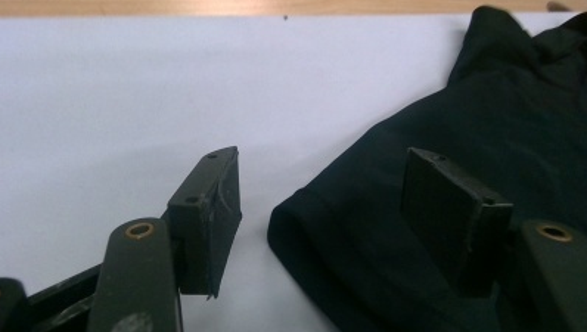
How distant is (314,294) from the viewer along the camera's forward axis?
4.51 inches

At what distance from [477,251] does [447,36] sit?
204 mm

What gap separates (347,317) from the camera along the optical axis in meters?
0.110

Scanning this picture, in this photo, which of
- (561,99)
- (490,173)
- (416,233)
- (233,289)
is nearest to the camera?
(416,233)

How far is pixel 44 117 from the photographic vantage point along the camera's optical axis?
0.398ft

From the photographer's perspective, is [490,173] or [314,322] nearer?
[314,322]

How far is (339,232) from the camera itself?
0.113 metres

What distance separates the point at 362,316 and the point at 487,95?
0.482 ft

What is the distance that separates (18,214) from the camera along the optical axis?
104 millimetres

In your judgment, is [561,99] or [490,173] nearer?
[490,173]

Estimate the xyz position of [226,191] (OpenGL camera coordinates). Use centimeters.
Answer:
(-1.8, -0.7, -8.7)

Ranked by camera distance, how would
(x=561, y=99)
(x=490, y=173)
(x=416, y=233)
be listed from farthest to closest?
(x=561, y=99) → (x=490, y=173) → (x=416, y=233)

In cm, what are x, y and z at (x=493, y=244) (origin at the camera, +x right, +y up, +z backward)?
(4.3, -1.7, -6.9)

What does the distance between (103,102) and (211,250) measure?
0.314 feet

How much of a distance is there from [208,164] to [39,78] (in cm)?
9.6

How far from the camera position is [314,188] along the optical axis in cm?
11.9

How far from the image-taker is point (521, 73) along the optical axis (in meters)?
0.206

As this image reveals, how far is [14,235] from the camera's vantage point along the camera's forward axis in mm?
101

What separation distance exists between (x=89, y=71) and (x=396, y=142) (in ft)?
0.460

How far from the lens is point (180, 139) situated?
133 millimetres

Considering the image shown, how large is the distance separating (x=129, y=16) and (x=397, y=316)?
0.176 m

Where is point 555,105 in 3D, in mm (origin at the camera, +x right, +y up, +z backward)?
(160, 37, -197)

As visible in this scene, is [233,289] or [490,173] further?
[490,173]
